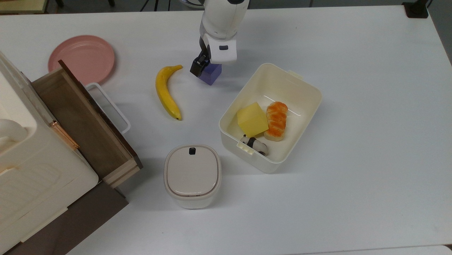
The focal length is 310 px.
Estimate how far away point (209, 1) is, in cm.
64.2
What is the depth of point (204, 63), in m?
0.863
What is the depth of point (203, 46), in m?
0.797
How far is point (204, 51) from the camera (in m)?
0.812
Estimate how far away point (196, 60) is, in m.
0.821
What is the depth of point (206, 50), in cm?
79.9
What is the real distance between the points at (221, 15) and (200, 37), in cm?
16.2
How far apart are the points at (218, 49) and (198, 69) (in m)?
0.120
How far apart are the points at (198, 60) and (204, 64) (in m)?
0.042
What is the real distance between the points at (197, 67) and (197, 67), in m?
0.009
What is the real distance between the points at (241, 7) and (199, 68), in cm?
23.9
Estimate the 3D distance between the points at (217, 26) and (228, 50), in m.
0.070
